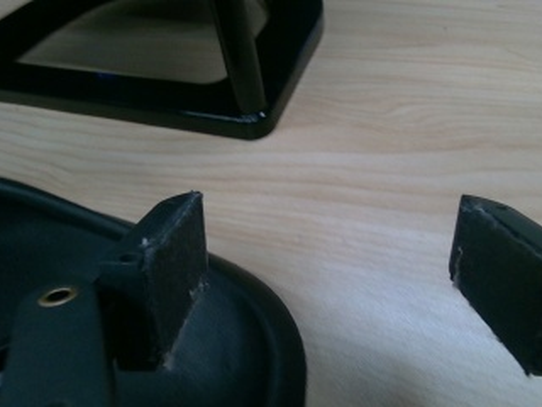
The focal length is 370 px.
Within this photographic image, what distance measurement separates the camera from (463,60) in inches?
8.86

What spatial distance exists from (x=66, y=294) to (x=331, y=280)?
0.321 feet

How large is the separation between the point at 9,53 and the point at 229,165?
225mm

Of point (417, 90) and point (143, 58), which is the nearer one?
point (417, 90)

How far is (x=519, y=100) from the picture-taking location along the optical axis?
19.5 cm

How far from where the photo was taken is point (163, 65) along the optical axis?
0.27 m

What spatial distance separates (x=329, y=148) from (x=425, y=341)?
104mm

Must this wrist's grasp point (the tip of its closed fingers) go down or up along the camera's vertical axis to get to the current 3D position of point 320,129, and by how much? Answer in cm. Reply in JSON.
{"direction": "up", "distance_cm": 4.7}

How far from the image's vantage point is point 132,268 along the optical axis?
0.07 meters

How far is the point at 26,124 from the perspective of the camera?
0.24 meters

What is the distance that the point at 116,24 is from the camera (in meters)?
0.32

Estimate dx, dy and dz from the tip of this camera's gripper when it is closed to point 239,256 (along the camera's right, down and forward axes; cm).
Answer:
(-3.0, 1.6, 4.7)

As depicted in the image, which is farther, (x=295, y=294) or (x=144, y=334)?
(x=295, y=294)

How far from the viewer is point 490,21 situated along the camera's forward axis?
0.25 meters

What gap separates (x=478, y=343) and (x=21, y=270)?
170 millimetres

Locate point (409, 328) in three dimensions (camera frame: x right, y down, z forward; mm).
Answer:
(50, 45, 129)

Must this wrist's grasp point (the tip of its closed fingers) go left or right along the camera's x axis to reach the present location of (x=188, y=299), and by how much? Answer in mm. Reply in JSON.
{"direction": "left", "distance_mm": 37}

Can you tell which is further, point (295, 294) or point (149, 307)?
point (295, 294)

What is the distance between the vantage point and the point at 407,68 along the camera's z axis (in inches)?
8.91

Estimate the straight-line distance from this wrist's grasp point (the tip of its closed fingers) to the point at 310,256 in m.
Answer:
0.04

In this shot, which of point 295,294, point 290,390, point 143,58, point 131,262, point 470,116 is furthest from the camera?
point 143,58

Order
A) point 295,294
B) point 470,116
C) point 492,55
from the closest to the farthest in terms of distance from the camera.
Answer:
point 295,294
point 470,116
point 492,55

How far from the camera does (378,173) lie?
0.18 m

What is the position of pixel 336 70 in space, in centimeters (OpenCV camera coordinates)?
(4.2, -8.6, 23.5)

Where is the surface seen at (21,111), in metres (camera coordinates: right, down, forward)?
(-0.162, -0.060, 0.250)

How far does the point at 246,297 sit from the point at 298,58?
162 millimetres
